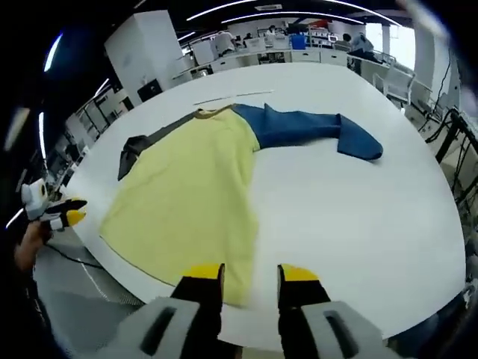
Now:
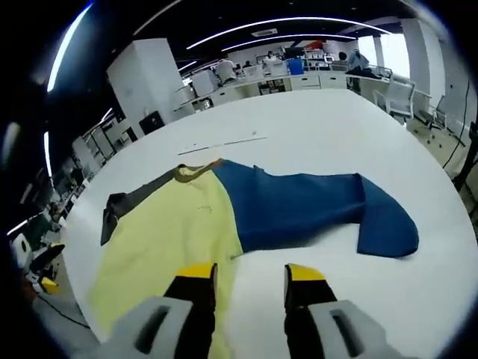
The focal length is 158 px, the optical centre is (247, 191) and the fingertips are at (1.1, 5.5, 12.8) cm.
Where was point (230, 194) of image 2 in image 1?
[247, 120]
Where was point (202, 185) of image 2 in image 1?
[221, 118]
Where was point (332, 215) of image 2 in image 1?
[318, 129]
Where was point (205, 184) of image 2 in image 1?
[224, 117]
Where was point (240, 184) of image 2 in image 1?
[254, 115]
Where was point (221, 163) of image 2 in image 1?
[236, 105]
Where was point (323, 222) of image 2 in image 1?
[312, 132]
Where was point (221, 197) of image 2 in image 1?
[239, 122]
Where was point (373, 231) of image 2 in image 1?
[347, 142]
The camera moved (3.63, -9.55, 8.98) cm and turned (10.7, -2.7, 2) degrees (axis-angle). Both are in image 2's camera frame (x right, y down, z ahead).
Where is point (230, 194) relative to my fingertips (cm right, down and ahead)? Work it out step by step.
Match in image 1: (247, 120)
Lens distortion: too large to triangulate
Estimated depth ~ 24.7 cm
Right of the camera = (x - centre x) * depth / focal length = (230 - 247) * 24.7 / 158 = -2.7 cm
Down from the camera = (y - centre y) * depth / focal length = (194 - 191) * 24.7 / 158 = 0.5 cm
Offset = (right, down, depth) - fingertips = (-2.7, 0.5, 24.7) - (1.1, 5.5, 12.8) = (-3.8, -5.0, 11.9) cm
If I closed now, would that point be between the fingertips? no
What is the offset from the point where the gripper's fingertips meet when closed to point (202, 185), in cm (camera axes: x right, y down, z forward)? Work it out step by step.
Match in image 1: (221, 118)
Lens distortion: too large to triangulate
Estimated depth ~ 28.7 cm
Right of the camera ~ -8.6 cm
Down from the camera ~ -1.1 cm
Offset = (right, down, depth) - fingertips = (-8.6, -1.1, 28.7) - (1.1, 5.5, 12.8) = (-9.7, -6.6, 15.9) cm
If I closed now, would that point be between the fingertips? no
